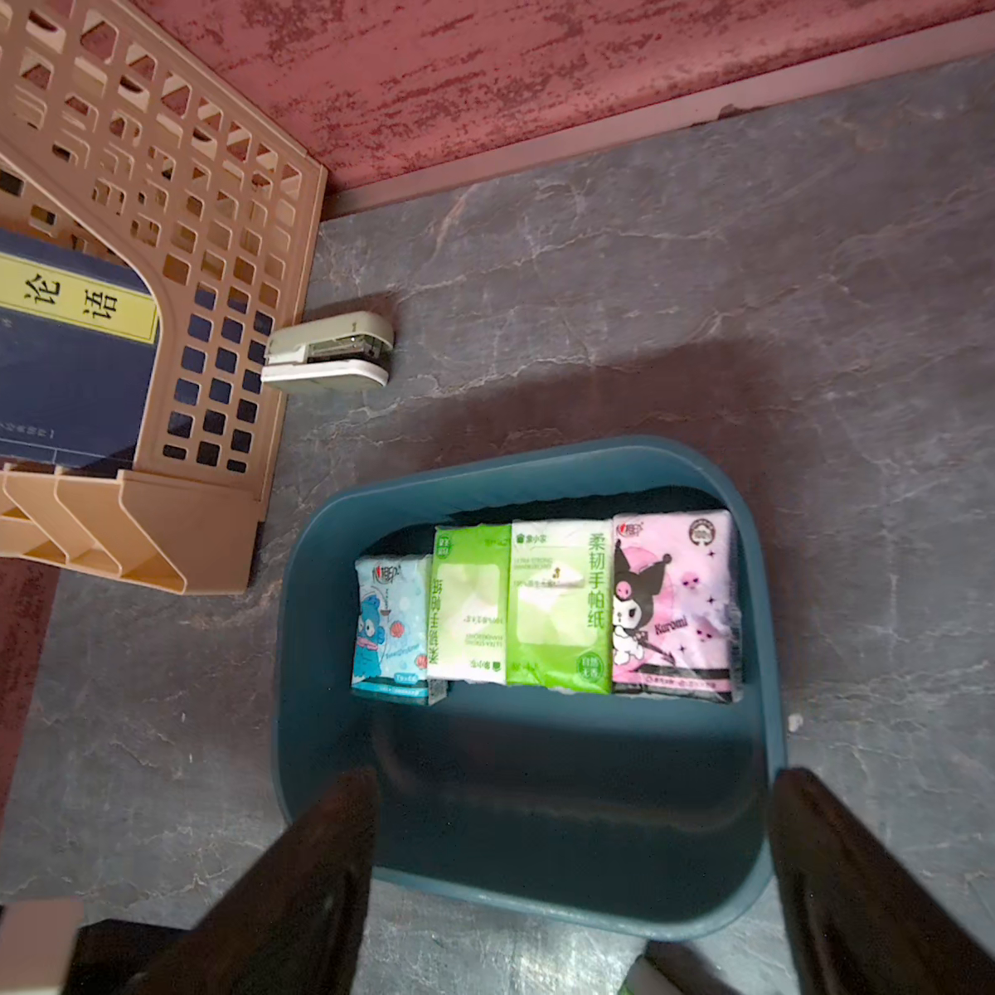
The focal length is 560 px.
Q: For alignment with the blue book, what lateral step should the arm take, in mm?
A: Approximately 333 millimetres to the left.
Q: up or down, end-effector frame, gripper line to the blue book, how far
In mm, please.
A: Around 18 millimetres up, I think.
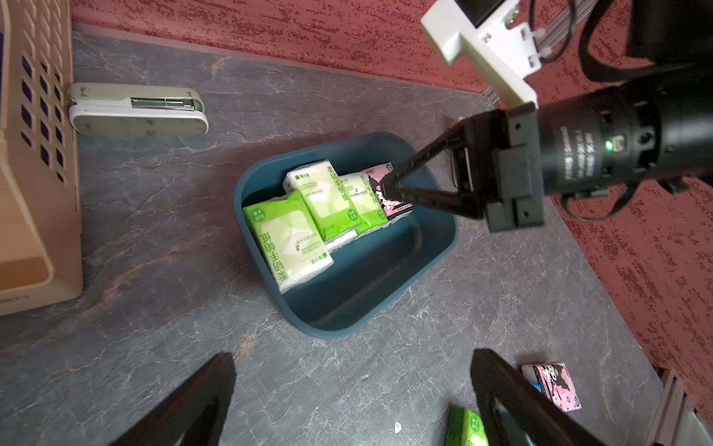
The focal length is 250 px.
Q: For alignment with the green packet seen at x=295, y=254, what lateral step should the arm take, in mm?
A: Approximately 49 millimetres to the left.
